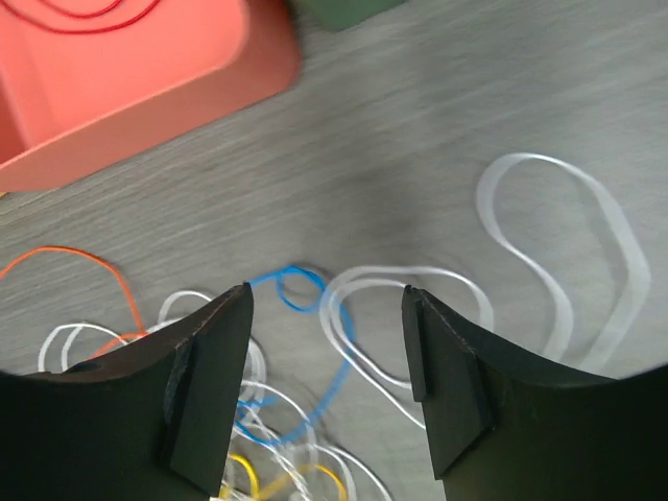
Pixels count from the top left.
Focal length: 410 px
Input: Is the separation between the surface at (167, 351) and the camera under 4 cm? (yes/no)
Output: no
Input: I need the depth offset of the surface at (244, 126) relative to the surface at (623, 113), please.
Output: 4.4 cm
Input: depth from camera for the surface at (567, 172)
Output: 17.3 cm
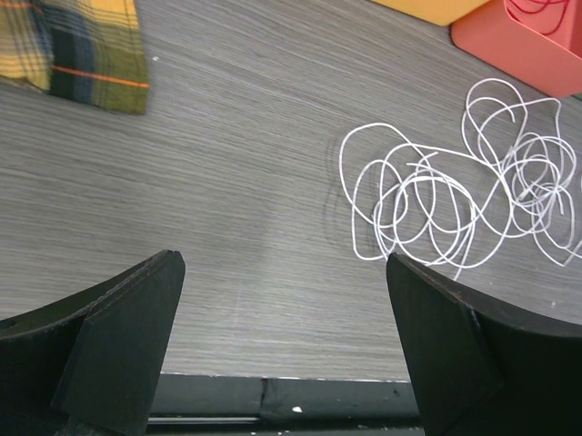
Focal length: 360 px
Input: Is the separation between the surface at (502, 74) and the camera under 15 cm? (yes/no)
Output: no
Input: I need the depth offset of the surface at (326, 128) relative to the surface at (146, 277), please.
Output: 18.4 cm
Input: depth from camera for the surface at (147, 294)
Output: 11.3 cm
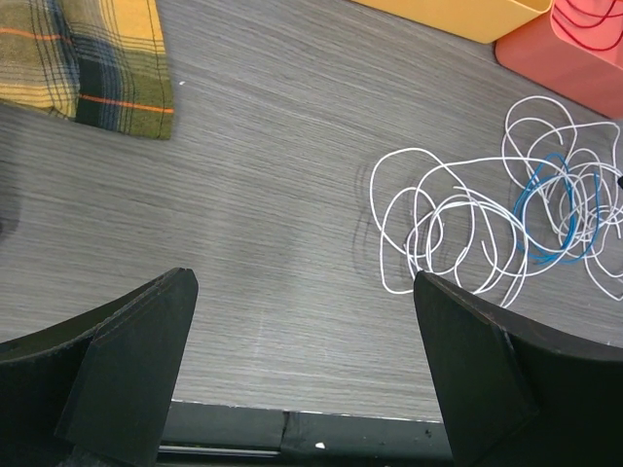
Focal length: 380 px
Input: Is the separation between the surface at (66, 420) and the camera under 10 cm? (yes/no)
Output: yes
Input: I need the depth offset of the surface at (435, 423) relative to the surface at (173, 174), please.
Output: 9.5 cm
Input: depth from camera for the surface at (92, 240)
Output: 24.5 cm
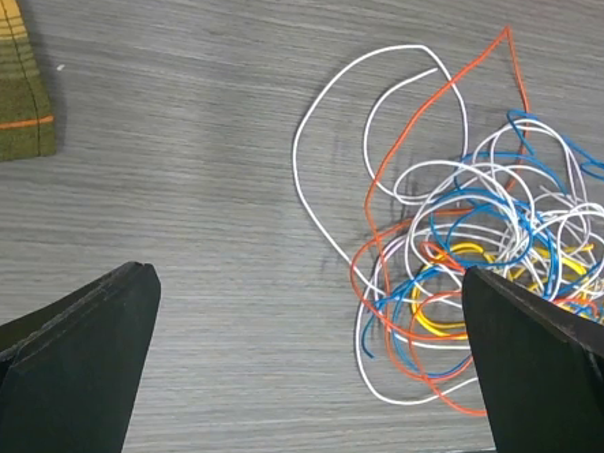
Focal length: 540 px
Input: Is the separation between the surface at (565, 171) and the camera under 50 cm? (yes/no)
Output: yes
Input: I need the depth offset of the surface at (261, 429) relative to the surface at (565, 332), please.
Output: 23.2 cm
Input: depth from camera for the surface at (207, 34)
Output: 27.5 cm
